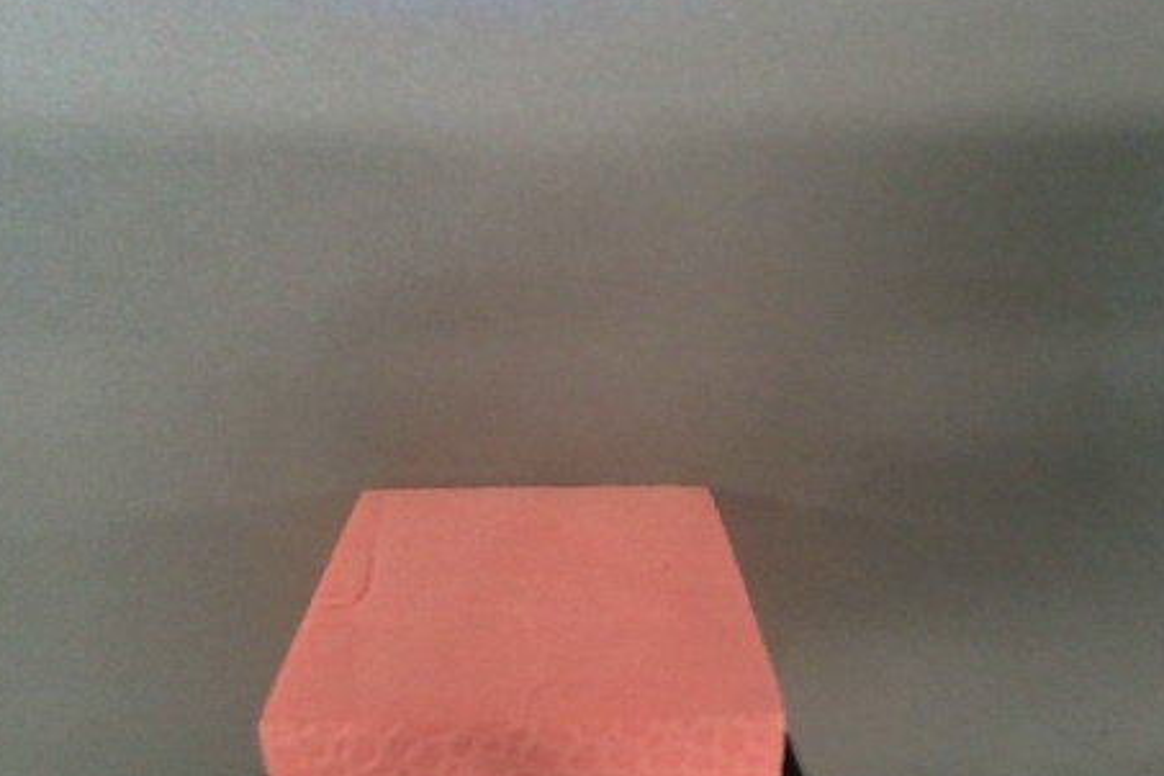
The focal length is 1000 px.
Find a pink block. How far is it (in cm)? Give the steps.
Location: (528, 731)
Opposite edges: (265, 760), (779, 760)
Span in the image = 779 - 265 = 514 px
Actual span ≈ 5.8 cm
Depth = focal length × actual span / span in the image = 1000 × 5.8 / 514 = 11.3 cm
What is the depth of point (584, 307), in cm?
15.2
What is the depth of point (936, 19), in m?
0.138
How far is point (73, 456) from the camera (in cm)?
16.0
